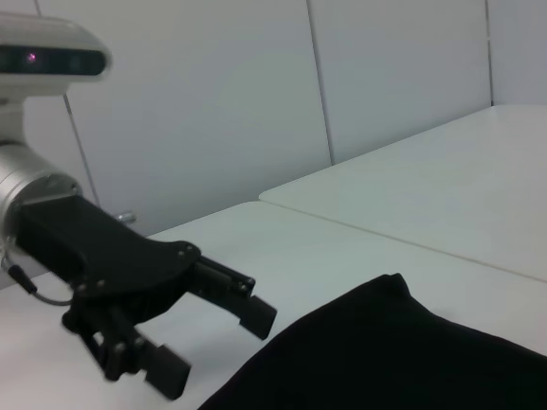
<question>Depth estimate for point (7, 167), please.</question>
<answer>38.9 cm</answer>
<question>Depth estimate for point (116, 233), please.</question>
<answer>37.6 cm</answer>
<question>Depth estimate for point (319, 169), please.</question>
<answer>97.4 cm</answer>
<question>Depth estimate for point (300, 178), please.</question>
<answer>93.5 cm</answer>
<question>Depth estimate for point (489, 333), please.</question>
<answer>42.0 cm</answer>
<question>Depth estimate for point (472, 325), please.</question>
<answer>43.6 cm</answer>
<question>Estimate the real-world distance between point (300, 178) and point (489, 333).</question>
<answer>54.4 cm</answer>
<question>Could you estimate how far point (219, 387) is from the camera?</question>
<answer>42.0 cm</answer>
